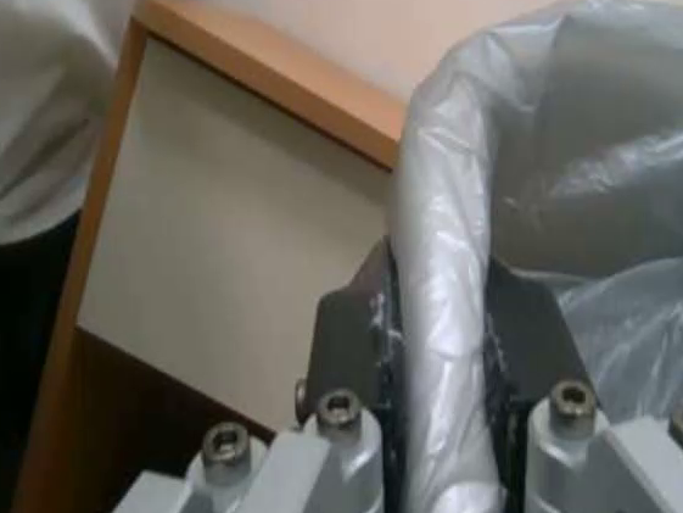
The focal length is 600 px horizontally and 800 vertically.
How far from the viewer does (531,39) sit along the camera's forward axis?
0.157m

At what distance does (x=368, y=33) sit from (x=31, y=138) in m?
0.362

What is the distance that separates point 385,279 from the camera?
0.433ft

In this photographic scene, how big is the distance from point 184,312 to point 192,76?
0.111 metres

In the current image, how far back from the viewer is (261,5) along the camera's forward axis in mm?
649

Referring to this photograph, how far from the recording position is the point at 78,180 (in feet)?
1.555

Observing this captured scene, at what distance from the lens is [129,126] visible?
36.0 cm

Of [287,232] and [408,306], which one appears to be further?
[287,232]

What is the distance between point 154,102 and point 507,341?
0.296 m

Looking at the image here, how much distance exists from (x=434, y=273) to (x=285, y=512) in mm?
53

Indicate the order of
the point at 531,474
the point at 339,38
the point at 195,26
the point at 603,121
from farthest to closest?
the point at 339,38 > the point at 195,26 > the point at 603,121 > the point at 531,474

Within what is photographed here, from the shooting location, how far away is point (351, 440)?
97mm

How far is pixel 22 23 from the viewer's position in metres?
0.349

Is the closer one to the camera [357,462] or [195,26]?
[357,462]

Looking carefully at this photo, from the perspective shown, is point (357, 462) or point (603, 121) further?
point (603, 121)

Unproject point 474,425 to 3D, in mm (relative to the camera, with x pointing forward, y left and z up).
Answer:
(106, -24, -23)

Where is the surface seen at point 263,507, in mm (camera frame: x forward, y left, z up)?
(79, 10, -25)

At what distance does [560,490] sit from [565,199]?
3.84 inches

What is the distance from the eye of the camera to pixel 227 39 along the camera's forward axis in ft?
1.142

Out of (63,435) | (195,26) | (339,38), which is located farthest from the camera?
(339,38)

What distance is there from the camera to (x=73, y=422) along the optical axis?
1.412 feet

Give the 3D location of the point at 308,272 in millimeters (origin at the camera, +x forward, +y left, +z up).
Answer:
(369, 20, -8)

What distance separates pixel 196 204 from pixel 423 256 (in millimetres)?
267
